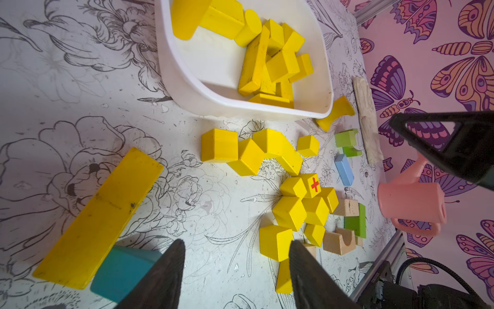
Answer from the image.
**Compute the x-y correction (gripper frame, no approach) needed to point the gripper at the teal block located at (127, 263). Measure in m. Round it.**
left 0.08 m; down 0.04 m

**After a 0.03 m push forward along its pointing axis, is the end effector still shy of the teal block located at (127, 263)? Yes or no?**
no

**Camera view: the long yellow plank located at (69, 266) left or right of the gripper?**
left

